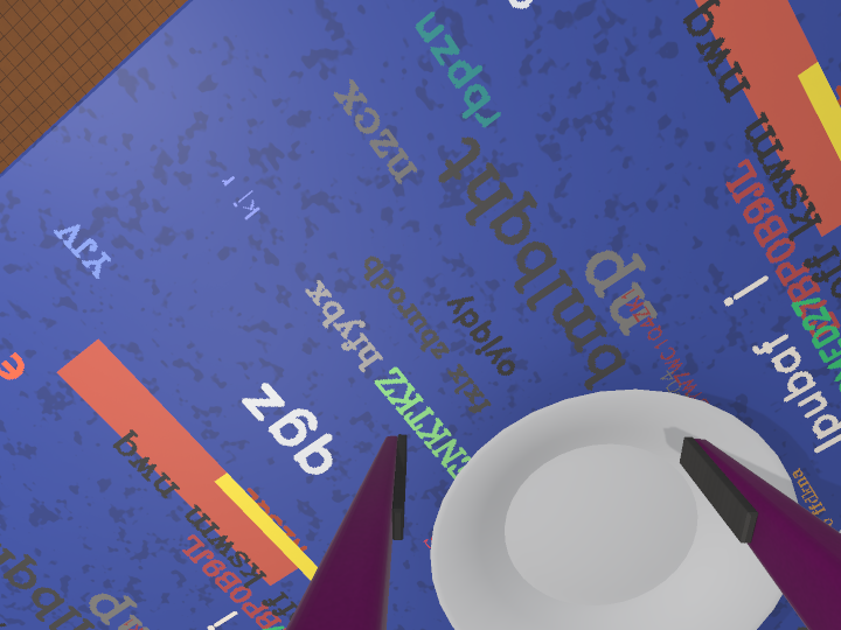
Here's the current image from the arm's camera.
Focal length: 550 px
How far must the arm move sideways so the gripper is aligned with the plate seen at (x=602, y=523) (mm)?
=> 55 mm to the right.
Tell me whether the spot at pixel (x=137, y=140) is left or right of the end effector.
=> Left.
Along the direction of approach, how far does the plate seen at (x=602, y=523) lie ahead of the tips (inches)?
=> 4 in.
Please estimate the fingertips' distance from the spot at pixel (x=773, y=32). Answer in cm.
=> 18 cm.
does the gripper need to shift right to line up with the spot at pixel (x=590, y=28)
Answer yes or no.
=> Yes.
